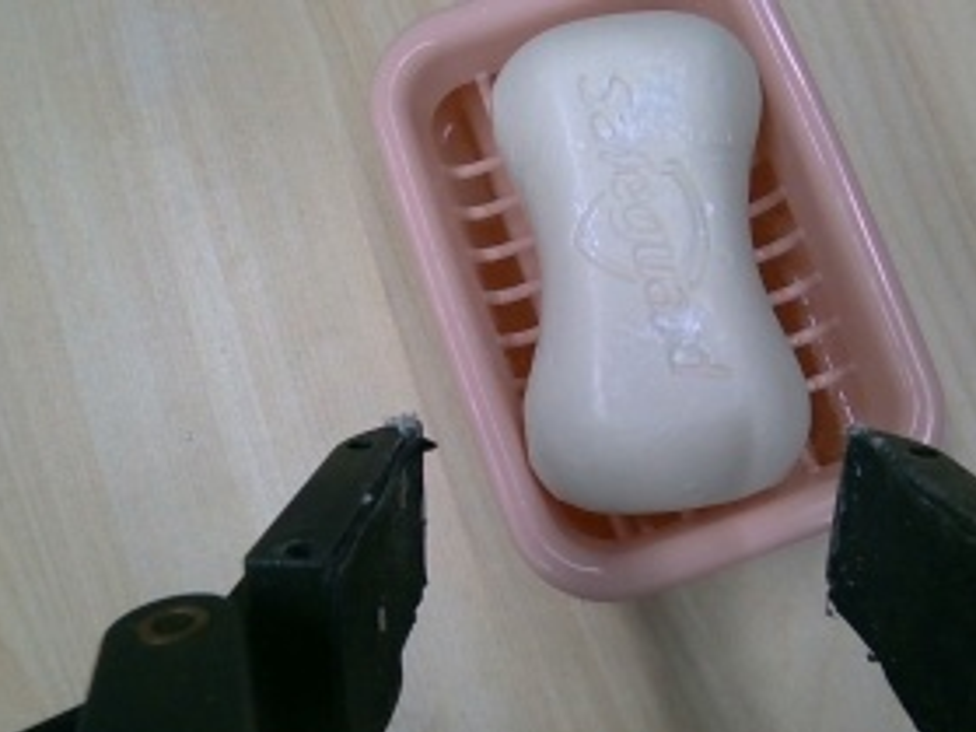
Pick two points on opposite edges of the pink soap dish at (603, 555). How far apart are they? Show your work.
True size ≈ 8.4 cm
Edge pixels: (442, 339), (858, 191)
Size in the image = √((858 − 442)² + (339 − 191)²) = 442 px
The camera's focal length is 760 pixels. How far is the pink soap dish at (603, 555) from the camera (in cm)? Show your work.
Distance = focal length × true size / size in the image = 760 × 8.4 / 442 = 14.4 cm
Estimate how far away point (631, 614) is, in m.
0.168
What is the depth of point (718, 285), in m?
0.128
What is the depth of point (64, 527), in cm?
17.6
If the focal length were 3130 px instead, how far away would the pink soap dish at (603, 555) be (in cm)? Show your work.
Distance = focal length × true size / size in the image = 3130 × 8.4 / 442 = 59.5 cm
